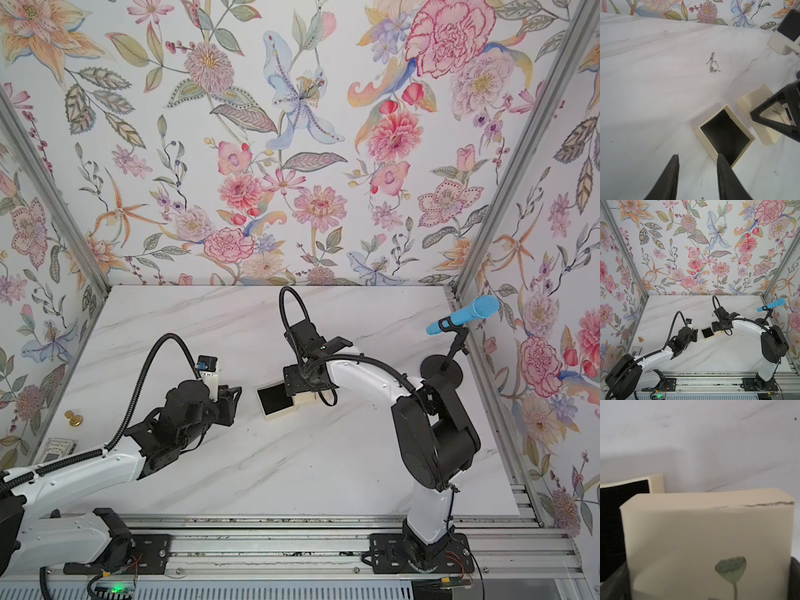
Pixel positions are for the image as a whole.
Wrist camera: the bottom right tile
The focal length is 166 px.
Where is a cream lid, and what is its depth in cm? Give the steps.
Pixel: (704, 536)
Edge pixels: (627, 560), (790, 560)
Size in the image = 790 - 627 = 163 px
Physical size ≈ 8.0 cm
Depth = focal length × physical size / size in the image = 166 × 8.0 / 163 = 8.1 cm
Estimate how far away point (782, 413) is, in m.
0.149
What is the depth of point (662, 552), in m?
0.080
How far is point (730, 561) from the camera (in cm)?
8.1
